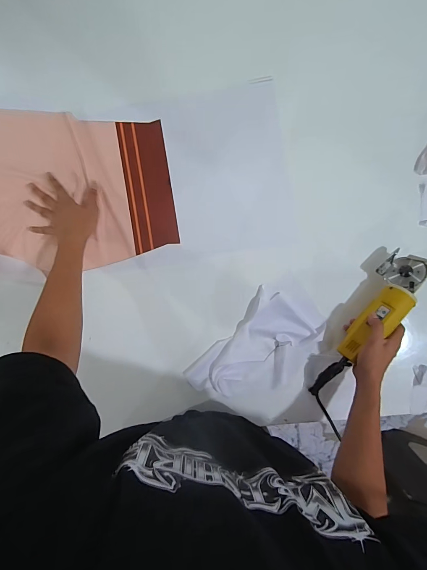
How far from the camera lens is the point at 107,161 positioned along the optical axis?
638 millimetres

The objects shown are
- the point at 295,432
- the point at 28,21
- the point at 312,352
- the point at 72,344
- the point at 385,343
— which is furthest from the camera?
the point at 295,432

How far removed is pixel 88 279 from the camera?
60.9cm

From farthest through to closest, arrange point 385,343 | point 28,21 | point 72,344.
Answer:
point 28,21, point 385,343, point 72,344

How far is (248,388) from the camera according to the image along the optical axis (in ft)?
2.024

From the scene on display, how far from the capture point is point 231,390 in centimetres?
61.8

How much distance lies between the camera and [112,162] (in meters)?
0.638

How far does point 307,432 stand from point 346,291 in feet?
3.324

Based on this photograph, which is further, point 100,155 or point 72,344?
point 100,155

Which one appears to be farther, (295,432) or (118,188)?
(295,432)

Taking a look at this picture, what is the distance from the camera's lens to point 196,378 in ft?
2.057

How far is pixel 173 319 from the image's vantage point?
644 mm

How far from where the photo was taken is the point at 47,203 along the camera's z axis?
24.44 inches

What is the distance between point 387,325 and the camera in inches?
21.44

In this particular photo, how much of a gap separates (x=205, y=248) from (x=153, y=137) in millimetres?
268

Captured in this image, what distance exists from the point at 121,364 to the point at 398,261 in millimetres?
617

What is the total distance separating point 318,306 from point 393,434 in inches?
42.20

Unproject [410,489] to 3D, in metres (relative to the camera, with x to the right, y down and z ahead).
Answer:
(0.761, 0.789, 1.108)

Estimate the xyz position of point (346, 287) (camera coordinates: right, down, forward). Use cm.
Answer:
(28.2, 0.7, 61.4)

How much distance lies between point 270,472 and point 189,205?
509mm

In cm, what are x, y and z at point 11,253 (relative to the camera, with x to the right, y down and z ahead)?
(-44.0, -6.8, 64.4)

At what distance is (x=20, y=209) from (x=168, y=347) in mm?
443
